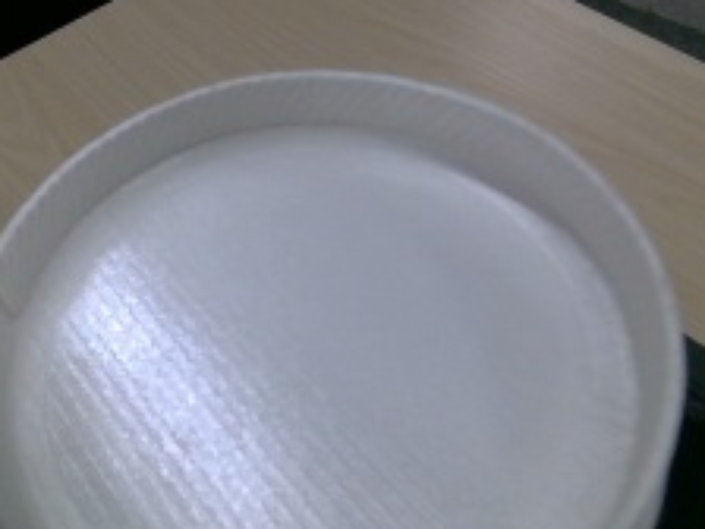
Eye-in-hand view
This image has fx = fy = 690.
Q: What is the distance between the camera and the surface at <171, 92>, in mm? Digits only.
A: 456
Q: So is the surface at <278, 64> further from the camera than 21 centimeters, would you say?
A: Yep
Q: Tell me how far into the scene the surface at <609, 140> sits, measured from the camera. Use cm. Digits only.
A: 42.9
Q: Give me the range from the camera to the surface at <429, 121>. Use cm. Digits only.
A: 9.3
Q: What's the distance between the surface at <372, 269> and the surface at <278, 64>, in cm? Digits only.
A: 41.4
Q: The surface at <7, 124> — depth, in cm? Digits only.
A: 44.3
